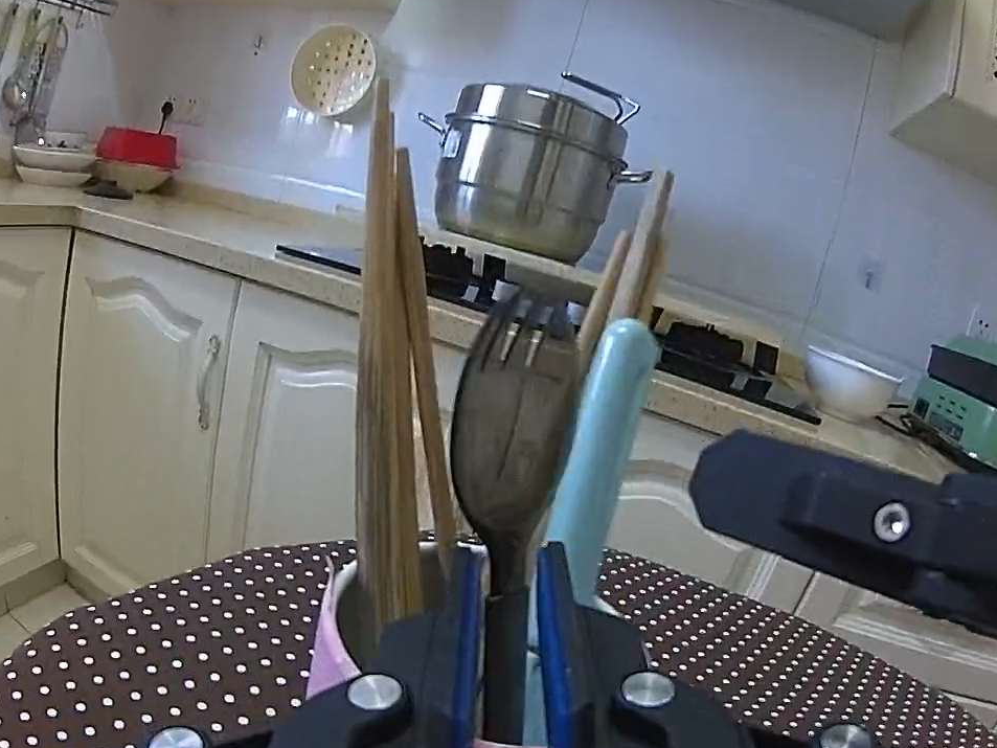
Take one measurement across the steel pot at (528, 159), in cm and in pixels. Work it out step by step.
Real span ≈ 27.3 cm
Opposite edges: (436, 183), (624, 161)
Span in pixels = √((624 - 436)² + (183 - 161)²) = 189 px
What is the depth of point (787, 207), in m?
1.032
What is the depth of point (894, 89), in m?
0.920
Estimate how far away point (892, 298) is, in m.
1.006
